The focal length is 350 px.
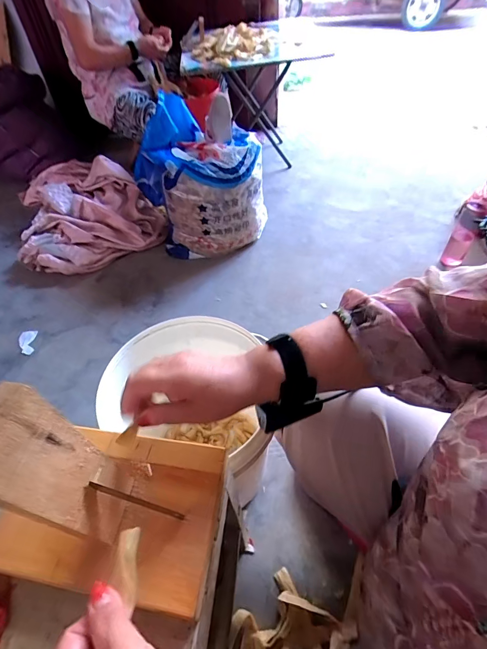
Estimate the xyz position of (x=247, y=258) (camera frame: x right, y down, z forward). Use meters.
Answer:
(0.014, -0.248, 1.313)

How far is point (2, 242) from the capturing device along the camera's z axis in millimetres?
1519

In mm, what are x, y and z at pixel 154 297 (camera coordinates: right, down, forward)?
(-312, -96, 1225)

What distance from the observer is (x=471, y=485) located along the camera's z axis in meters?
0.215

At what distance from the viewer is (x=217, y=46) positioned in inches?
53.39

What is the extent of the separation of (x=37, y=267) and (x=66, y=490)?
1312 mm

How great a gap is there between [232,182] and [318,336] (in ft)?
3.012

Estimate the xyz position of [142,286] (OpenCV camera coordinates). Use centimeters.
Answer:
(-36.6, -13.6, 125.8)

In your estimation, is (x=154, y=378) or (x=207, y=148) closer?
(x=154, y=378)

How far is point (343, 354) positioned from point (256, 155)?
1.015m

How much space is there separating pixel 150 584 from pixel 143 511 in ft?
0.199

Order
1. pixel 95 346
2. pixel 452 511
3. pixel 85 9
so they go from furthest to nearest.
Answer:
pixel 85 9 → pixel 95 346 → pixel 452 511

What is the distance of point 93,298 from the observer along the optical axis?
124.5cm

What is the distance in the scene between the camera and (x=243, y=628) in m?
0.629

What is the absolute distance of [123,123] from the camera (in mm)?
1492

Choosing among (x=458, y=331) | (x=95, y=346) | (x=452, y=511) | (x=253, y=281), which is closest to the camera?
(x=452, y=511)

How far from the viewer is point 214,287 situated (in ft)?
3.897

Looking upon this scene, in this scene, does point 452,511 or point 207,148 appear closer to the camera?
point 452,511

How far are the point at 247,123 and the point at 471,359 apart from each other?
69.44 inches

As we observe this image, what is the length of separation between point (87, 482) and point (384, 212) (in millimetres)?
1521

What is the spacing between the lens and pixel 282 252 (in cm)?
133.3

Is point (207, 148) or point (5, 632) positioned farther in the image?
point (207, 148)

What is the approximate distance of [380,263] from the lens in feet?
4.157
